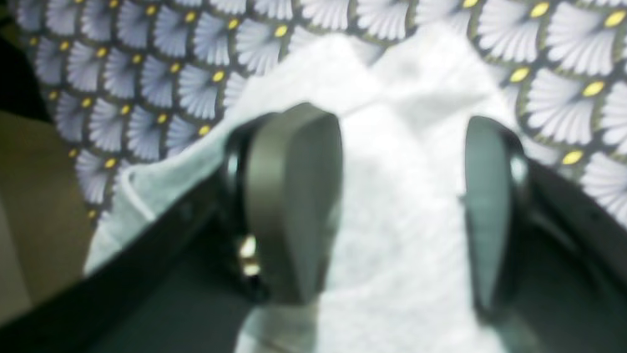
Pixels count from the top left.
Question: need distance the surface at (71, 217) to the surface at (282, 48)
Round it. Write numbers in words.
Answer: fifty-three inches

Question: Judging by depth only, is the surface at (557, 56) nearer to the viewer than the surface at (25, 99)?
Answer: yes

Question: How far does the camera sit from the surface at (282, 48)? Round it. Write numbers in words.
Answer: eight inches

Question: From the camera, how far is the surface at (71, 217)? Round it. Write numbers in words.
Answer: fifty-four inches

